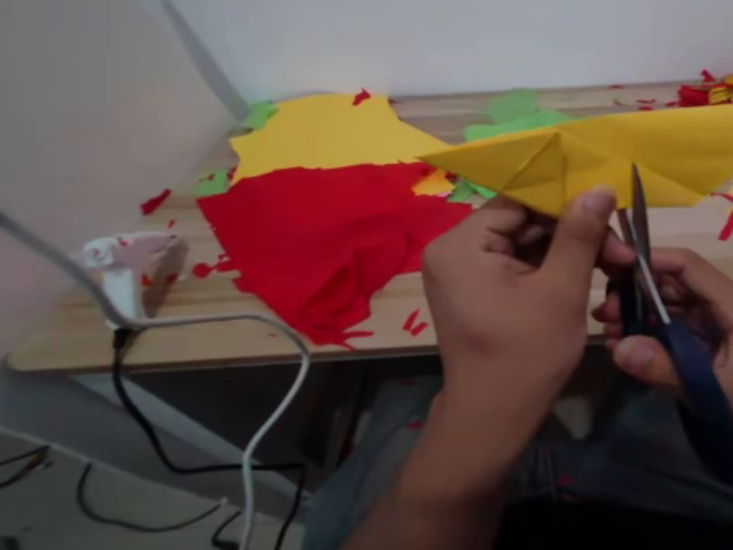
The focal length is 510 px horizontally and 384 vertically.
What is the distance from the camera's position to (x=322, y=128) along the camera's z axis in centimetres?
76.8

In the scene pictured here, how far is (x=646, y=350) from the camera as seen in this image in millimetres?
183

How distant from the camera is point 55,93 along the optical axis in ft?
2.607

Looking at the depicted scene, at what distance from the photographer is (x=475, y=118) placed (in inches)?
27.76

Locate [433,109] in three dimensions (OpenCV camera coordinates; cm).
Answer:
(8.9, -33.5, 75.0)

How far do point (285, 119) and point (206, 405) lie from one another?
599mm

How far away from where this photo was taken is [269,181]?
2.272 ft

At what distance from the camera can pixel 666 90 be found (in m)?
0.654

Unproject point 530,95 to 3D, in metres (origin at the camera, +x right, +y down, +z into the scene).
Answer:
(0.245, -0.374, 0.728)

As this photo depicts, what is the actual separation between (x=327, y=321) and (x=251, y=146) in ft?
1.385

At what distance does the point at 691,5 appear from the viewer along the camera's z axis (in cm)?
62.1

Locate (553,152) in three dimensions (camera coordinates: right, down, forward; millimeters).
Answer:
(63, -55, 165)

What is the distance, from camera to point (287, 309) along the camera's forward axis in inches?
20.00

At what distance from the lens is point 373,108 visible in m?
0.785
